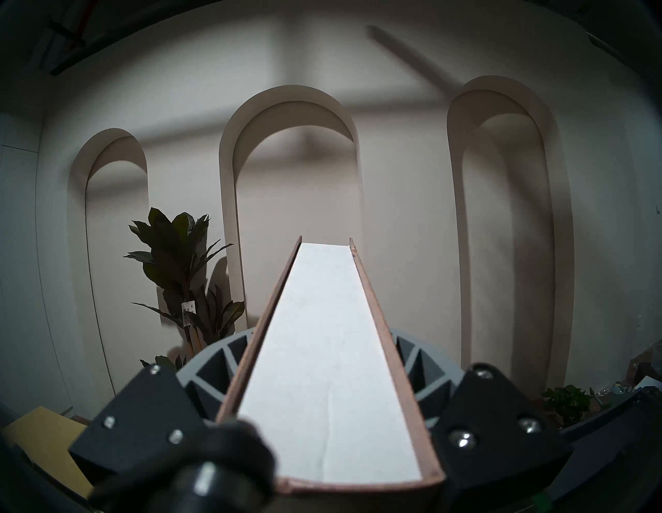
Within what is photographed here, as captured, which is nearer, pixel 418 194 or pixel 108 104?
pixel 418 194

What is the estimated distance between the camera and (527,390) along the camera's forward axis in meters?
1.52

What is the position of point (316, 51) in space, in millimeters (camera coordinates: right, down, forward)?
(-46, -1177, 1321)

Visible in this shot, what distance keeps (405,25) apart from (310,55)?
24.10 inches

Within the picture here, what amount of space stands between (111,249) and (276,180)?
4.405 ft

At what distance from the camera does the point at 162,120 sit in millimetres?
1396

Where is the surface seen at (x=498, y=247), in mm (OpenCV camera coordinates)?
(1101, -44, 1499)

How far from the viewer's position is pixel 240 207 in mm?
1588

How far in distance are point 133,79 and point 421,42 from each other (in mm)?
1879

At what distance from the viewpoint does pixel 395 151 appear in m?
1.33

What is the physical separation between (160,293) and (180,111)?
1119 millimetres

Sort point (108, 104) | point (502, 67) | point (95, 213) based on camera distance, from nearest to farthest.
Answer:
point (502, 67)
point (108, 104)
point (95, 213)

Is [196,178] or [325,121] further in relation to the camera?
[325,121]

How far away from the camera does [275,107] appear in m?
1.53

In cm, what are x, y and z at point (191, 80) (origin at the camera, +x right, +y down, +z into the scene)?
(-82.1, -107.9, 137.3)

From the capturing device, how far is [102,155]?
1.63 metres

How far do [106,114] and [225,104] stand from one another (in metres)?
0.95

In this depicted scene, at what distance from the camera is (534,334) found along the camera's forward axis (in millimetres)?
1499

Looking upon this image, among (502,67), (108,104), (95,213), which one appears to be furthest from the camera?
(95,213)

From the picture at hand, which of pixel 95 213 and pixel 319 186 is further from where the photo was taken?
pixel 95 213

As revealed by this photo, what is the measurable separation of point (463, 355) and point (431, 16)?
7.120ft

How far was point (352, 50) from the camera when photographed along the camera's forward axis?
4.294 ft

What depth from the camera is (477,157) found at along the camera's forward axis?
4.865ft
